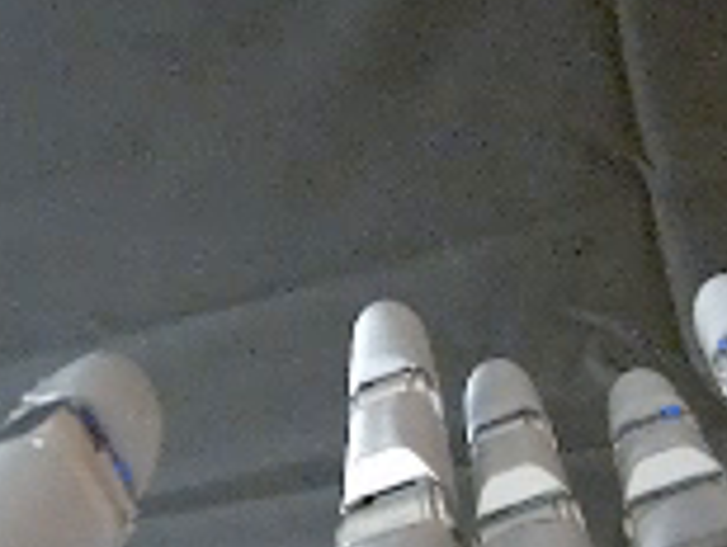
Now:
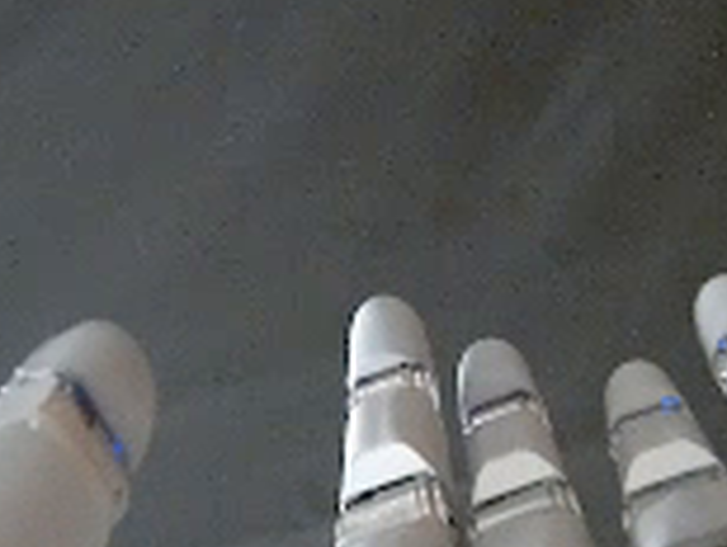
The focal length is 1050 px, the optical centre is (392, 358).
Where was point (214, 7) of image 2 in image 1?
out of view
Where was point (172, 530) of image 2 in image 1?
out of view
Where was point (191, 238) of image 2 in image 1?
out of view
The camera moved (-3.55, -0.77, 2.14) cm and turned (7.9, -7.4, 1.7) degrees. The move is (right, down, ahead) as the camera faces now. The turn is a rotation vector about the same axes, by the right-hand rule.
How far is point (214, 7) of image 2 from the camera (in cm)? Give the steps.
Match in image 1: out of view, so can't triangulate
Depth by eye ≈ 69.8 cm
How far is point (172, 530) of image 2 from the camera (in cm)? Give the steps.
Match in image 1: out of view, so can't triangulate
Depth by eye ≈ 55.3 cm
